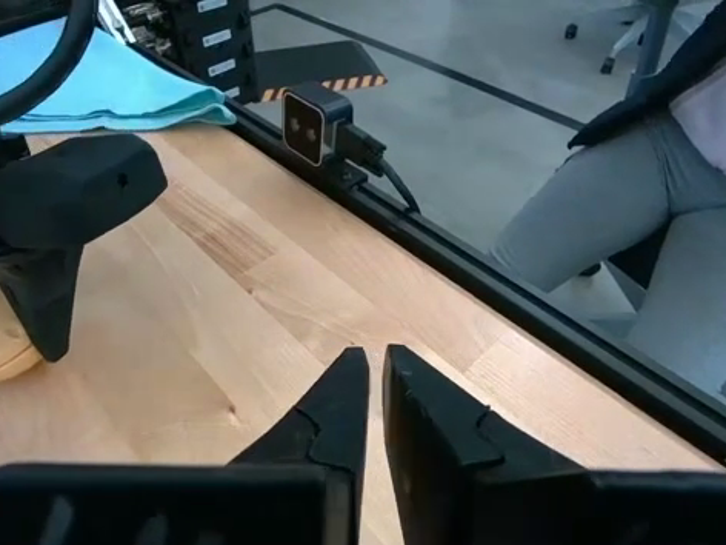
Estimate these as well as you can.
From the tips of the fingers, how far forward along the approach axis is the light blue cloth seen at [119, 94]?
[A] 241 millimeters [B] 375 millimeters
[B]
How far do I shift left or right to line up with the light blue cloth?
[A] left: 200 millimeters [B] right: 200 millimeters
[A]
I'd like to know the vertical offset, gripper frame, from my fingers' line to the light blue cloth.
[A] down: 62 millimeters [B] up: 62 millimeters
[B]
